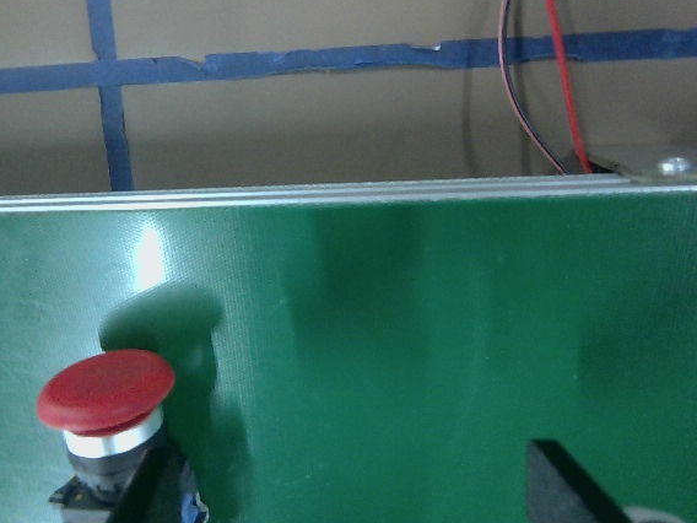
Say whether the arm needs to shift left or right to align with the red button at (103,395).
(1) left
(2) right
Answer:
(1) left
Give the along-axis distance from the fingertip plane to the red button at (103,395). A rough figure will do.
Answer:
8 mm
